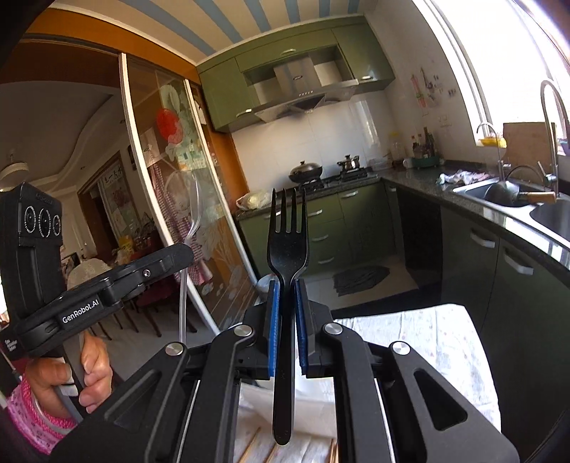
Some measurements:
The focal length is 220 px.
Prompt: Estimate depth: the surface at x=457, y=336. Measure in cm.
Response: The range from the camera to the surface at x=457, y=336 is 27.1 centimeters.

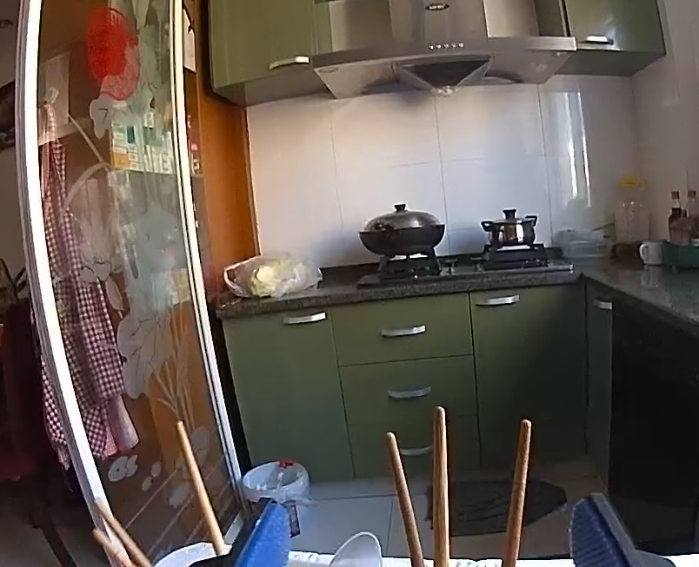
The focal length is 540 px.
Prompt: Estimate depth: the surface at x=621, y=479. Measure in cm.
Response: The range from the camera to the surface at x=621, y=479 is 138.8 centimeters.

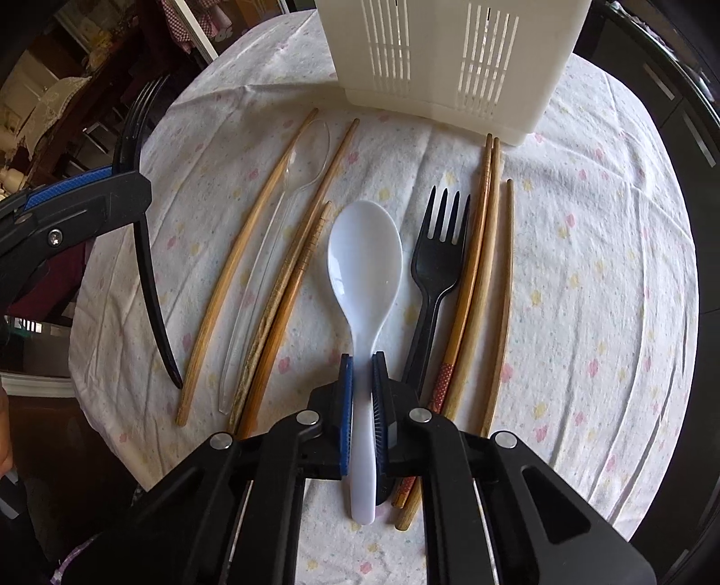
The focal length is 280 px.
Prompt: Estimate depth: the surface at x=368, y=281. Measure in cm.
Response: The range from the camera to the surface at x=368, y=281 is 12.7 centimeters.

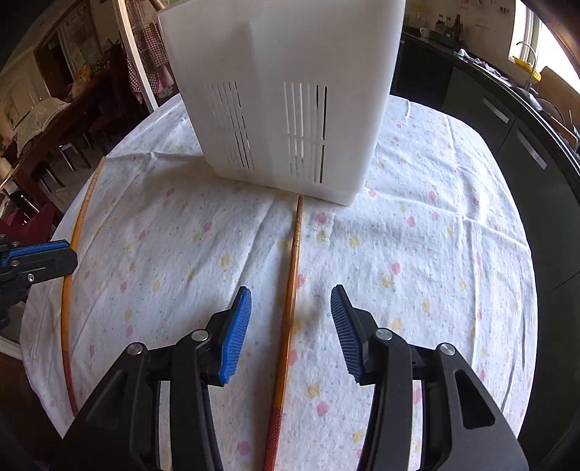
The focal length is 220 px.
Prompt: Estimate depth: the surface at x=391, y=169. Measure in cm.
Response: The range from the camera to the surface at x=391, y=169 is 19.2 centimeters.

